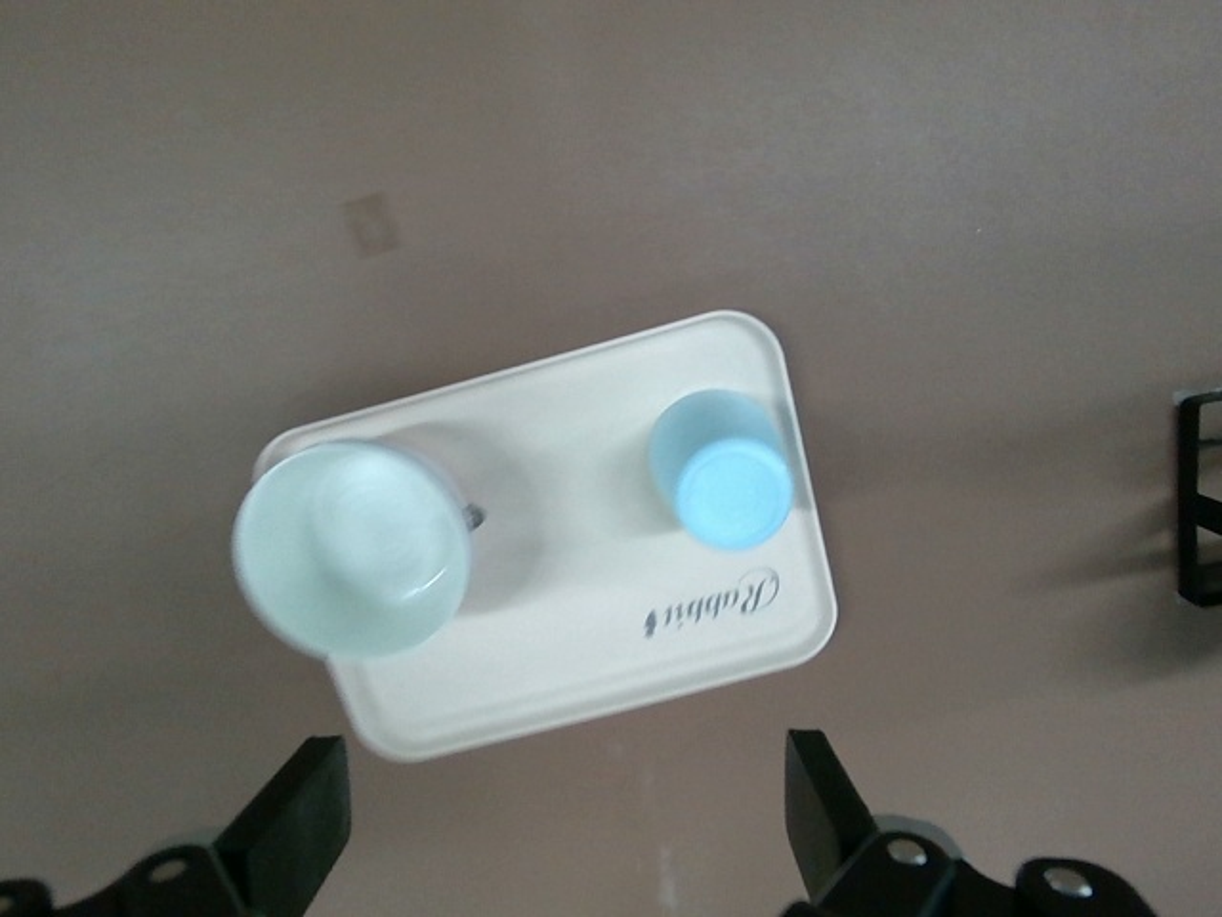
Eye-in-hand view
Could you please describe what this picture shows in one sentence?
A white tray holding a wide pale cup and a smaller light blue cup rests on a brownish surface, with dark gripper fingers at the bottom and part of a black frame-like object at the right edge.
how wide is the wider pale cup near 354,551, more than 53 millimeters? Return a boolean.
true
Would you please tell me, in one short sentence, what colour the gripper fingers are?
The gripper fingers are black.
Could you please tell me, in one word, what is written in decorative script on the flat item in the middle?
Rabbit
